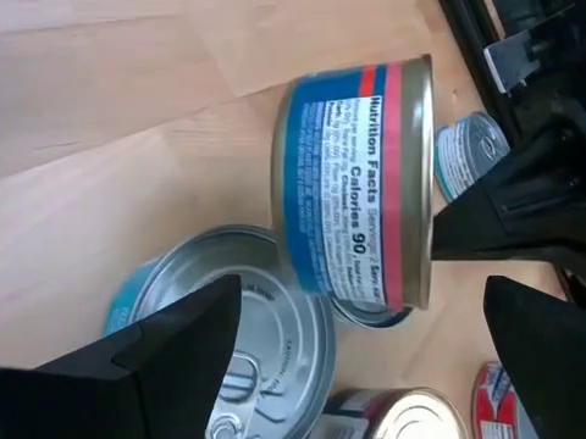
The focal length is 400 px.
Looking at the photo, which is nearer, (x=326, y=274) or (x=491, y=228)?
(x=326, y=274)

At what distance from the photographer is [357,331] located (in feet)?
0.712

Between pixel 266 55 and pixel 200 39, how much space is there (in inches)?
1.56

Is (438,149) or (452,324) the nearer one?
(452,324)

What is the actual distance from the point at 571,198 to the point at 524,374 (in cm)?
9.9

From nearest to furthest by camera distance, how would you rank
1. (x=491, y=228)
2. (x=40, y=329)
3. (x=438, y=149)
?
(x=40, y=329) → (x=491, y=228) → (x=438, y=149)

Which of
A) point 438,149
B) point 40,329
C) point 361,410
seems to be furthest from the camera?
point 438,149

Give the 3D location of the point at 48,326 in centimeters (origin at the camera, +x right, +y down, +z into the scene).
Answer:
(-7.8, 3.4, 13.0)

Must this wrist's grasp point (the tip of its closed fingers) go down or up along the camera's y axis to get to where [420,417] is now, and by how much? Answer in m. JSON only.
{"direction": "down", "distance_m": 0.071}

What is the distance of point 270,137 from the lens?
20.7cm

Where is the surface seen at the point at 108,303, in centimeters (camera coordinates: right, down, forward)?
(-6.5, 3.0, 14.2)

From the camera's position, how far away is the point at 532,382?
7.3 centimetres

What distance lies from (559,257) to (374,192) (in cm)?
10.7

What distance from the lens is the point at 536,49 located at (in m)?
0.426

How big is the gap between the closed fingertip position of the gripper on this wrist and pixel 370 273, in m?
0.009

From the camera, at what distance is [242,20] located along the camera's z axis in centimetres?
21.2

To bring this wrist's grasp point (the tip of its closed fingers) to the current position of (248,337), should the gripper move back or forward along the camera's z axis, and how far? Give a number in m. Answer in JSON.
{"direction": "forward", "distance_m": 0.035}

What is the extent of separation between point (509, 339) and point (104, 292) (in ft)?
0.419

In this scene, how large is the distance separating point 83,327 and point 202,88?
0.114m

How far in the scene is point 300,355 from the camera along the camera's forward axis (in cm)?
15.7

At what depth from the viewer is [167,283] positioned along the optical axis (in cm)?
12.7

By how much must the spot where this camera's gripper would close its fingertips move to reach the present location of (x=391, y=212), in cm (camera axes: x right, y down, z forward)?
(1.0, -2.2, -0.5)

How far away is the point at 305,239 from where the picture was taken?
0.382 feet

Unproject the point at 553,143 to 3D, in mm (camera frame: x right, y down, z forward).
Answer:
(104, -31, 152)

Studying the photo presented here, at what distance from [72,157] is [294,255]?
8.9 centimetres

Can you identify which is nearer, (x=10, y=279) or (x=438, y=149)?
(x=10, y=279)

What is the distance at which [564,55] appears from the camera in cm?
39.9
